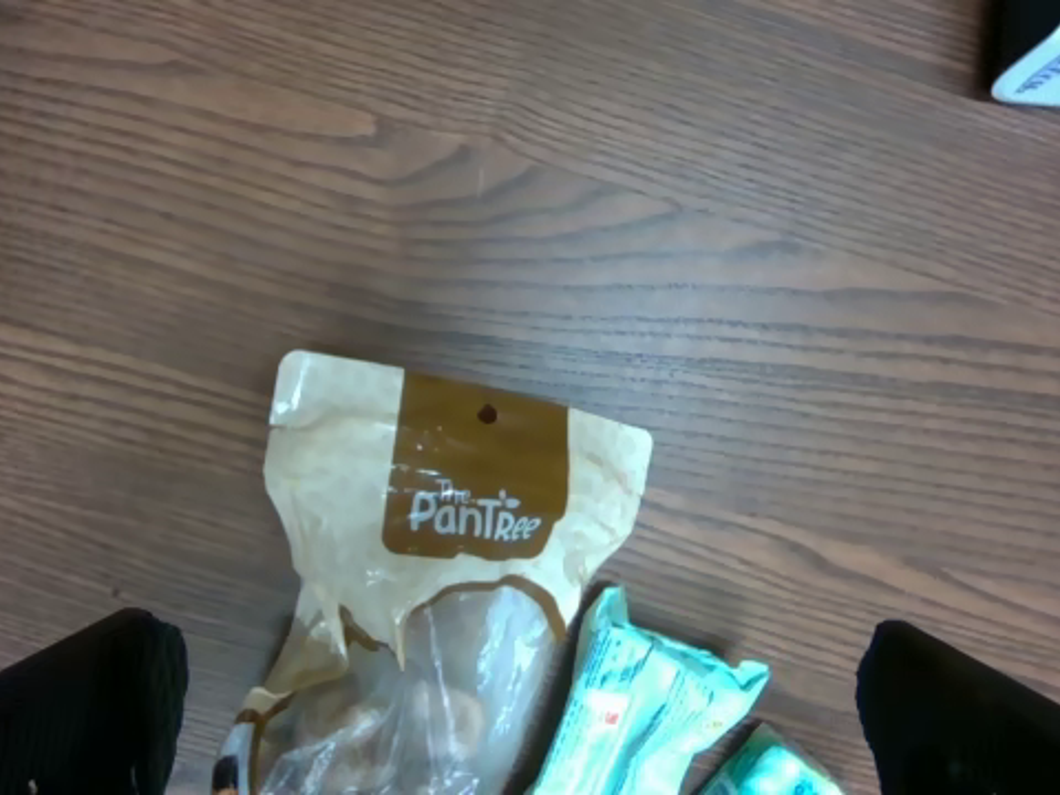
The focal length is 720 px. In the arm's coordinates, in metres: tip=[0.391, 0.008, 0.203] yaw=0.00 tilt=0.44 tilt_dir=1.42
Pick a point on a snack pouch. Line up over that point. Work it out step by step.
Snack pouch: at (456, 489)
Spot straight below the gripper: (478, 486)
Gap right in the image ≈ -0.008 m
Gap up in the image ≈ 0.000 m
Image right, in the arm's axes = (cos(yaw), sin(yaw)) = (cos(0.00), sin(0.00)) = (1.000, 0.000)
Image up, in the arm's axes = (-sin(yaw), cos(yaw)) = (0.000, 1.000)
Move = gap right × image right + gap up × image up = -0.008 × (1.000, 0.000) + 0.000 × (0.000, 1.000) = (-0.008, 0.000) m
Goal = tip + move = (0.391, 0.008) + (-0.008, 0.000) = (0.383, 0.008) m
Length of the move = √((-0.008)² + 0.000²) = 0.008 m
Lined up already (within 0.02 m)? 0.008 < 0.02, so yes
